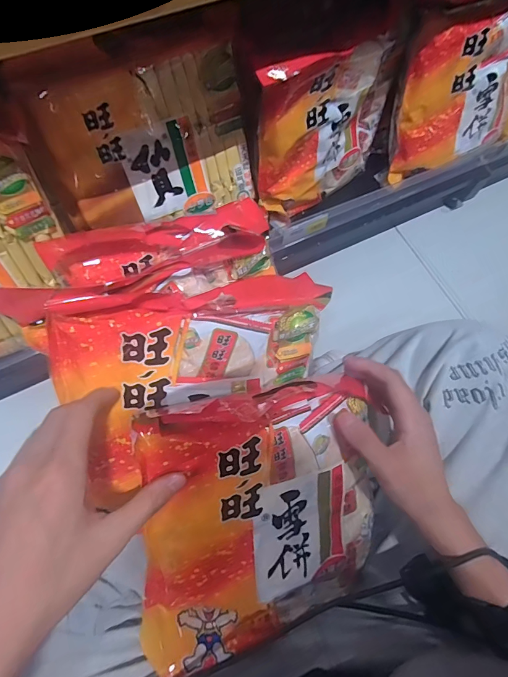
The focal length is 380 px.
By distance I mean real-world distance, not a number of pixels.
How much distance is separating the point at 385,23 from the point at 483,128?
0.865ft

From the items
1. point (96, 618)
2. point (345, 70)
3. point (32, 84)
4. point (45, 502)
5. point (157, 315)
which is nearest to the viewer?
point (45, 502)

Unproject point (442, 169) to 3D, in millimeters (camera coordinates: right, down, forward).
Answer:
(308, -276, 627)

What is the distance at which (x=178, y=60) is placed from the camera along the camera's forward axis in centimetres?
42.9

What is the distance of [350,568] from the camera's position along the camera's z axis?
1.328 feet

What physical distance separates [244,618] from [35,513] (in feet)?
0.810

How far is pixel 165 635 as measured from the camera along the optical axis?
0.343 metres

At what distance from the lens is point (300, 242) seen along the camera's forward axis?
59.6 cm

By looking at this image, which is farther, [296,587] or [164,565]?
[296,587]

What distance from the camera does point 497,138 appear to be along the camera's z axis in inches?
25.25

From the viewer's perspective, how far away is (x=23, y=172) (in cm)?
38.0

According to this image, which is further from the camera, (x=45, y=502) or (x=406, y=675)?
(x=406, y=675)

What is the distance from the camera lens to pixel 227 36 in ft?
1.421

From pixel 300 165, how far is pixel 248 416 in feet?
1.303

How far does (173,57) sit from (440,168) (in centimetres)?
44.1

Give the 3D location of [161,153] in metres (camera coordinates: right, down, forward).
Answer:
(-0.115, -0.231, 0.479)

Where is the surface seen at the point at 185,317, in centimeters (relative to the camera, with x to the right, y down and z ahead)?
(-5.7, -1.7, 31.8)

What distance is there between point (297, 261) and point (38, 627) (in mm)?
528

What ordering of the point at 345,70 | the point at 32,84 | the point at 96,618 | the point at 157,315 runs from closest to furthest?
the point at 157,315
the point at 96,618
the point at 32,84
the point at 345,70

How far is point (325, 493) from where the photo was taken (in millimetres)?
361

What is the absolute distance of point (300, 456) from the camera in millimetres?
339

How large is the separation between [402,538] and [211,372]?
0.280 metres
